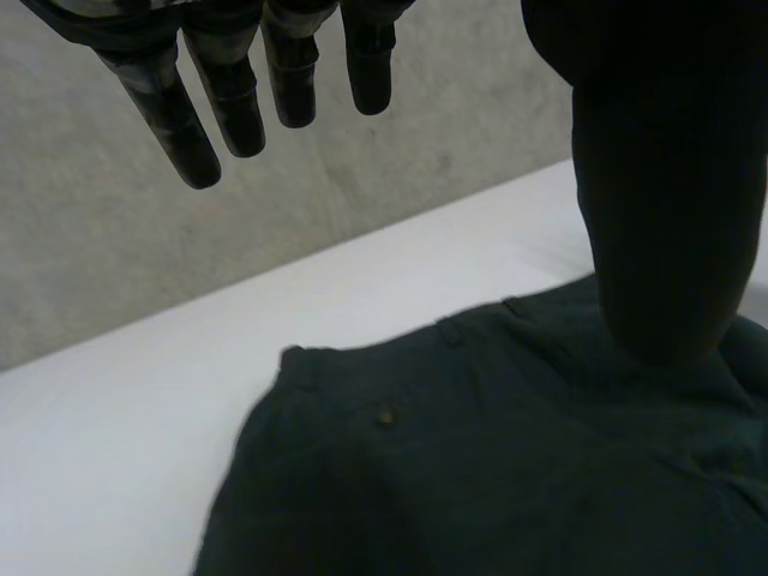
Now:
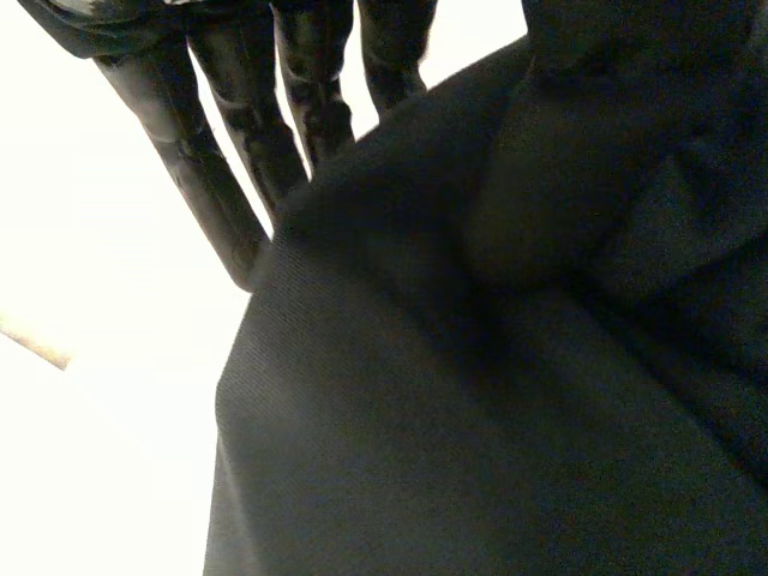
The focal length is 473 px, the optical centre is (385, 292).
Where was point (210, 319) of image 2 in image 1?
[129, 397]
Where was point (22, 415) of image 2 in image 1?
out of view
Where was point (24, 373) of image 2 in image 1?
out of view
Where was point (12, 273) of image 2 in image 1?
out of view
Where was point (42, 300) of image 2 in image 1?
out of view
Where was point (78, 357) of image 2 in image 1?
out of view
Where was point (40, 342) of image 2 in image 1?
out of view
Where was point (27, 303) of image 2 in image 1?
out of view
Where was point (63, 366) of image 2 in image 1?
out of view
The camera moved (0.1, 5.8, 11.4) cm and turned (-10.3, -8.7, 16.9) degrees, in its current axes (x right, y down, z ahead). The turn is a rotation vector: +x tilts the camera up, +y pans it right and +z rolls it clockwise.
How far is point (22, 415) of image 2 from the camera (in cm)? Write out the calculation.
In image 1: out of view, so can't triangulate
Depth ~ 49.9 cm
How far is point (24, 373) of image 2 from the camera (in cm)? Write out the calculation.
In image 1: out of view, so can't triangulate
Depth ~ 55.1 cm
